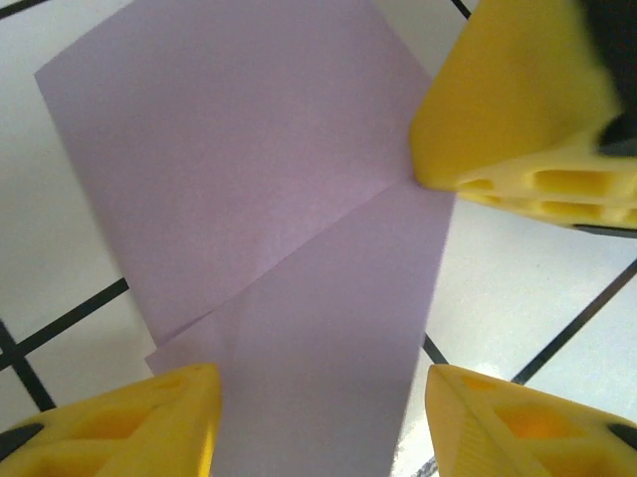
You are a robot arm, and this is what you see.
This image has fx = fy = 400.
(1) what depth is point (425, 459) at
Solution: 12.1 cm
(2) In the actual world, point (216, 458) is how far from point (437, 295)?
Solution: 8.5 cm
(3) how far between point (425, 459) and point (454, 433)
Solution: 5.3 cm
